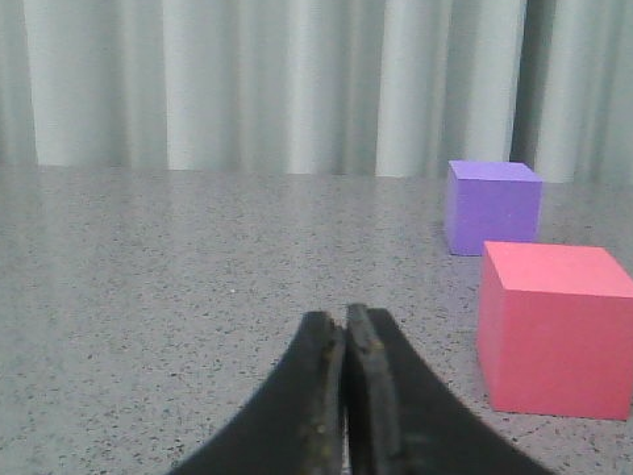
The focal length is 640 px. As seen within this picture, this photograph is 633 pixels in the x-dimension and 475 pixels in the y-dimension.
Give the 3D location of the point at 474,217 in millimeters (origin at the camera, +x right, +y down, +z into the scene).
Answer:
(116, -15, 471)

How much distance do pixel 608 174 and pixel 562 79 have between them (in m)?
0.134

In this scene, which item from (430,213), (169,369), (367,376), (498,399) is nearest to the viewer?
(367,376)

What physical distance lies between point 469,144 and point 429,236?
0.226m

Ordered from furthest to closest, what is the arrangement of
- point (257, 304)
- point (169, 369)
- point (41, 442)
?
point (257, 304) > point (169, 369) > point (41, 442)

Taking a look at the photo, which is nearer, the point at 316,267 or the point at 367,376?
the point at 367,376

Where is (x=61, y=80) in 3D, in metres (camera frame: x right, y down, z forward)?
(-0.270, -0.166, 0.692)

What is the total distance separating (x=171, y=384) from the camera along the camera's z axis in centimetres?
31.5

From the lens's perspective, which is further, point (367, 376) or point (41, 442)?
point (41, 442)

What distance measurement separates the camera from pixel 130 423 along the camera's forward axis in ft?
0.945

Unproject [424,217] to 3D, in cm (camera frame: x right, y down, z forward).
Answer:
(9.6, -1.8, 57.0)

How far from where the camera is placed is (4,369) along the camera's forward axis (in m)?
0.329

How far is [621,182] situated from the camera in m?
0.723

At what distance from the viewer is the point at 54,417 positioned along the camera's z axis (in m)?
0.292

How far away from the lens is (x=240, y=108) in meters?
0.725

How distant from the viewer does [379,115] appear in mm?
699

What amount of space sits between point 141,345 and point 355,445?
0.267 m

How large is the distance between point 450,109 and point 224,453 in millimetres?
673

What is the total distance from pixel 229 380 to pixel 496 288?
135 millimetres

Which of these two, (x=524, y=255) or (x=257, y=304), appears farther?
(x=257, y=304)

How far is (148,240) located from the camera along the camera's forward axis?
507mm

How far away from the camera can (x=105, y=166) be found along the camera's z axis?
733 mm

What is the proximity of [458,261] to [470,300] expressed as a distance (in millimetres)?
69
